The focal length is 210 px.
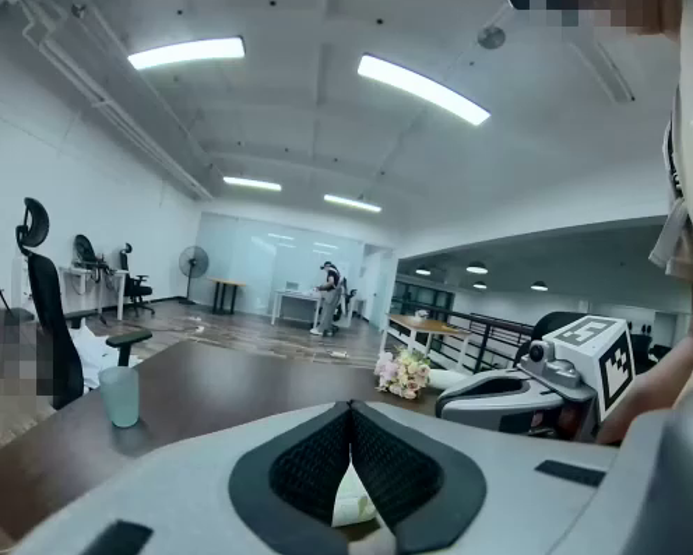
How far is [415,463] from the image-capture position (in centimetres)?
5.5

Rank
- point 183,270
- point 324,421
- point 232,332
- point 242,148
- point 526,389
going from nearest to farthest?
point 324,421 → point 526,389 → point 232,332 → point 242,148 → point 183,270

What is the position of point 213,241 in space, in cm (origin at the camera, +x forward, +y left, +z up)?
(487.4, 339.9, 98.3)

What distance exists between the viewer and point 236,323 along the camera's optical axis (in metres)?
3.780

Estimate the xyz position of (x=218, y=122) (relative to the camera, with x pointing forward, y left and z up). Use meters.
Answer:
(3.026, 2.250, 2.837)

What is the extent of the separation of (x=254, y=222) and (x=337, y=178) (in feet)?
7.594

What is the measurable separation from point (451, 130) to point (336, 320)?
409.7 centimetres

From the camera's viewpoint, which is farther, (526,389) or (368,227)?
(368,227)

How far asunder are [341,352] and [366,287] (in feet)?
9.659

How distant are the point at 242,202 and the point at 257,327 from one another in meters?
3.340

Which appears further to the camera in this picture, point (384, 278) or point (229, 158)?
point (384, 278)

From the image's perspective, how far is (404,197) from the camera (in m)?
4.753

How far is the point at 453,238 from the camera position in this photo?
340.6 cm

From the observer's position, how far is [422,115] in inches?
95.57

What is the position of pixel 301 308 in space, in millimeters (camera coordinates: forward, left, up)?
(4983, 1096, -736)

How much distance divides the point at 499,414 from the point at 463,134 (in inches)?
137.53

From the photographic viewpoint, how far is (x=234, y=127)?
10.487ft

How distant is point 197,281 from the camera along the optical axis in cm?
465.8

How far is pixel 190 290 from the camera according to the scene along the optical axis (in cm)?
461.6

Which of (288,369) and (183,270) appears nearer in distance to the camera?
(288,369)

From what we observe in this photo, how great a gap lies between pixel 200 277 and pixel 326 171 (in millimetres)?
3936

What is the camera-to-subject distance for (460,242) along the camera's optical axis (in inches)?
126.52

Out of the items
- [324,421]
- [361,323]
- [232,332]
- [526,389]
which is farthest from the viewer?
[361,323]
